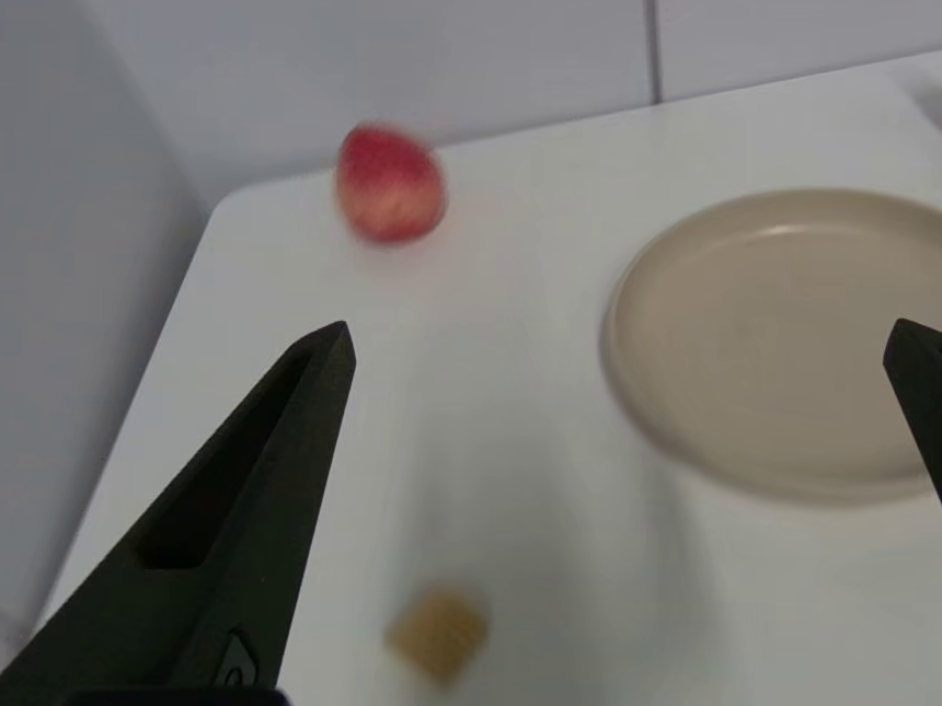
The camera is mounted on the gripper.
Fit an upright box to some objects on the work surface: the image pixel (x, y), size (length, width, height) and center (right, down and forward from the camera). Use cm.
- small wooden block: [441, 632]; [3.1, 2.9, 1.6]; [-1.3, 11.5, 28.9] cm

